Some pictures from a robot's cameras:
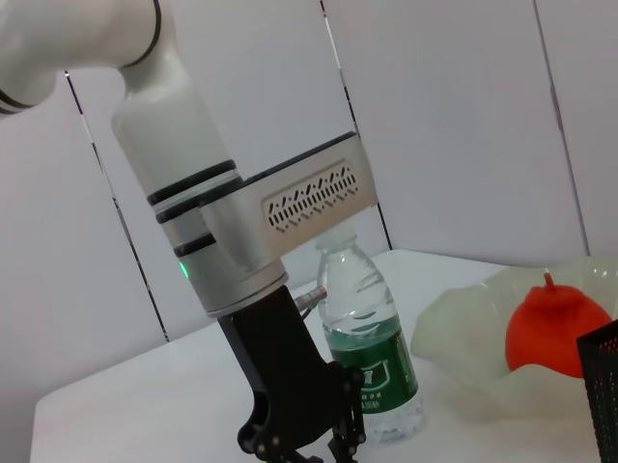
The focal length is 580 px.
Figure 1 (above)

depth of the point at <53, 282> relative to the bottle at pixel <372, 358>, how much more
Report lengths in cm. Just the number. 38.5
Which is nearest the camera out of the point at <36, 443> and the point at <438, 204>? point at <36, 443>
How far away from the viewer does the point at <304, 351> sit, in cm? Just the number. 35.3
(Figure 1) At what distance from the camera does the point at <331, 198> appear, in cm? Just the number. 35.7
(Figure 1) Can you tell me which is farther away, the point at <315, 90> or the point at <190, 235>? point at <315, 90>
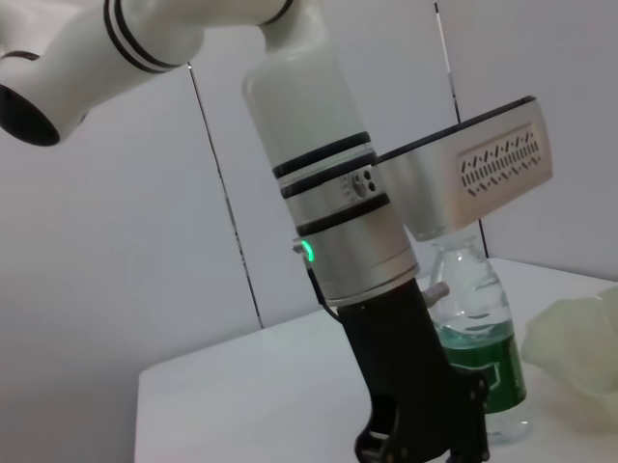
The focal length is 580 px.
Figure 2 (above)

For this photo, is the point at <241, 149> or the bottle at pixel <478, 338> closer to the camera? bottle at pixel <478, 338>
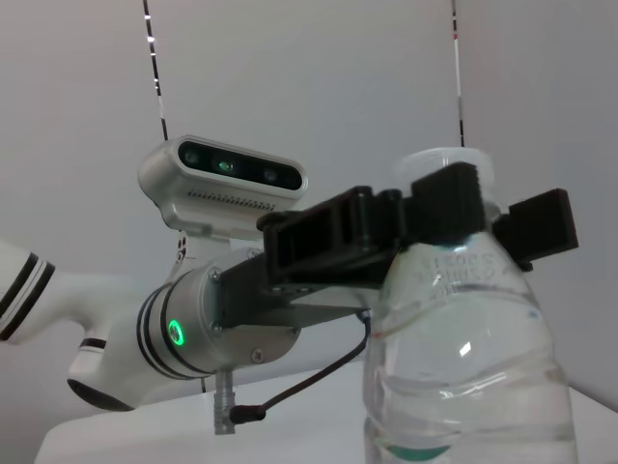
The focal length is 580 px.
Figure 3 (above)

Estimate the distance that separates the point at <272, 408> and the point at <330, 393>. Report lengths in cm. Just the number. 7.4
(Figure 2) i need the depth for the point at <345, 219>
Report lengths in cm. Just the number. 31.1
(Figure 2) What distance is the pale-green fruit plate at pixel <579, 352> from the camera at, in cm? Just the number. 51.8
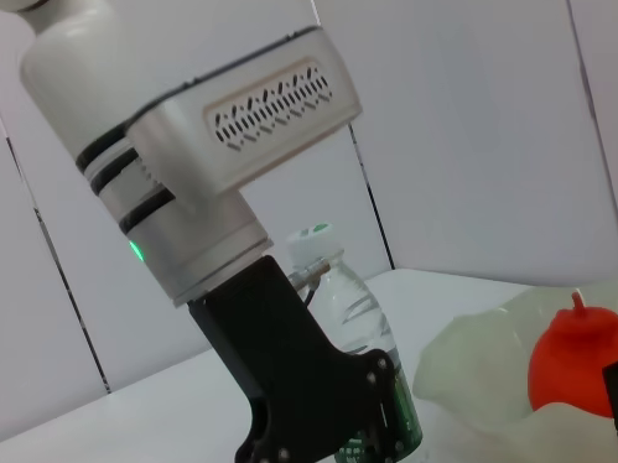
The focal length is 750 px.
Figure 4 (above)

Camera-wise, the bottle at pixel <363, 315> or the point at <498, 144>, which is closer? bottle at pixel <363, 315>
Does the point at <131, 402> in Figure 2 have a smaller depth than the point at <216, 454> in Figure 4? no
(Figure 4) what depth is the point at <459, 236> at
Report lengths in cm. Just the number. 87.5
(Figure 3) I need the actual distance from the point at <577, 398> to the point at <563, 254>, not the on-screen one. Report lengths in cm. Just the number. 15.7
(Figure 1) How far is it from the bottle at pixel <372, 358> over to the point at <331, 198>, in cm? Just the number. 14.2
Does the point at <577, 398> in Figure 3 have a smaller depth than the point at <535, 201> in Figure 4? yes
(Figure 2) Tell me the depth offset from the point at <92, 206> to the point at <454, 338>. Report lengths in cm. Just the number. -39.5
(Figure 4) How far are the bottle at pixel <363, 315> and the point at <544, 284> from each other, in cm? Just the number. 38.9
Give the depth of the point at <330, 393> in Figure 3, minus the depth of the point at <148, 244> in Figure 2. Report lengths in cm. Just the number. -13.8
